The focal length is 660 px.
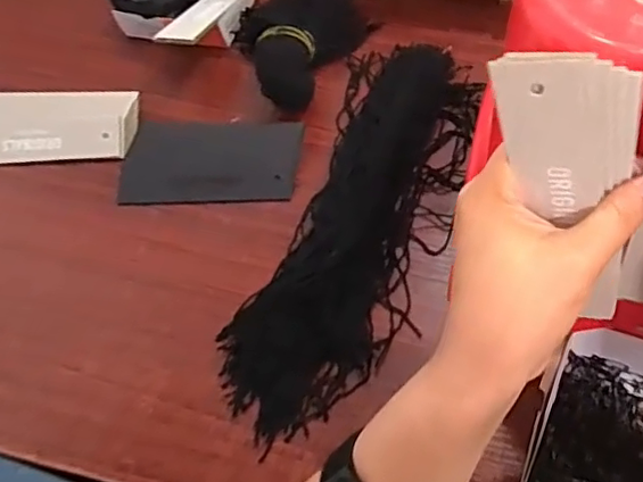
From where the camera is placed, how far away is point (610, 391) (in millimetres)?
376

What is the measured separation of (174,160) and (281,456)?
0.25m

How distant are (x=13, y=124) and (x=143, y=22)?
0.13 m

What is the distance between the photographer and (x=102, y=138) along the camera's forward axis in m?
0.56

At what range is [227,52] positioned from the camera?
60.9cm

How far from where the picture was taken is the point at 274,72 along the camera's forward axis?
54.3 centimetres

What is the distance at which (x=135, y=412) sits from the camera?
1.491ft

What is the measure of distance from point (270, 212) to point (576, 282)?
1.040ft

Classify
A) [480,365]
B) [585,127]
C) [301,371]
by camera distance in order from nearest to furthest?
[585,127], [480,365], [301,371]

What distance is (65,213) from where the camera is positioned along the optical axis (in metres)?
0.55

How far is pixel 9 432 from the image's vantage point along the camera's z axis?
0.46 metres

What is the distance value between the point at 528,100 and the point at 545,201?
4.6 cm

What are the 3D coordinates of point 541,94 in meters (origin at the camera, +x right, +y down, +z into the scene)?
(0.075, -0.050, 0.212)

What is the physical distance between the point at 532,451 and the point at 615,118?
211mm

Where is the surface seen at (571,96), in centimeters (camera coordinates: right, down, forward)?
(8.5, -5.0, 20.9)

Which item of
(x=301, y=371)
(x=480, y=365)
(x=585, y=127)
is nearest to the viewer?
(x=585, y=127)

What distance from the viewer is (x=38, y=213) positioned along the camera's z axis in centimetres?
55.5

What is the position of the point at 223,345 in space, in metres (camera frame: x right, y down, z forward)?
(-0.054, 0.063, 0.461)

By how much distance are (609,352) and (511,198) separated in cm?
19.5

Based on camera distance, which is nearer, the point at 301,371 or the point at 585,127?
the point at 585,127

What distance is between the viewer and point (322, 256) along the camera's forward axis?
45.2 cm
